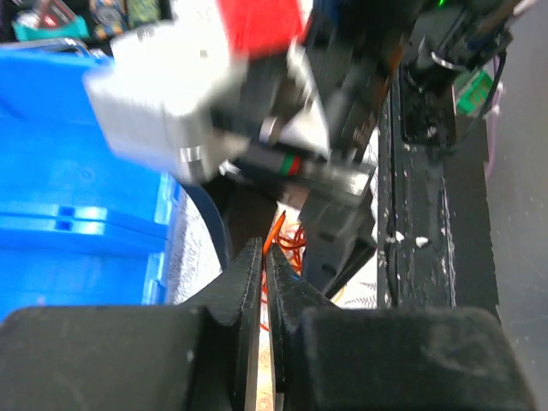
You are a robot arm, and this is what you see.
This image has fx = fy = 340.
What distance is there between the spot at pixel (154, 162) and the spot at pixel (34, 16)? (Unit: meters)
About 0.470 m.

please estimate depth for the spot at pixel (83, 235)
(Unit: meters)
About 0.262 m.

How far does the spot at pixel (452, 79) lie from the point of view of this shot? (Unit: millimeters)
About 415 mm.

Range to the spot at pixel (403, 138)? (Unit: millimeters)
About 429 mm.

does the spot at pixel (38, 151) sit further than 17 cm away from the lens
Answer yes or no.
Yes.

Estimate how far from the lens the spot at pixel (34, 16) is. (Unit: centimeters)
About 41.5 cm.

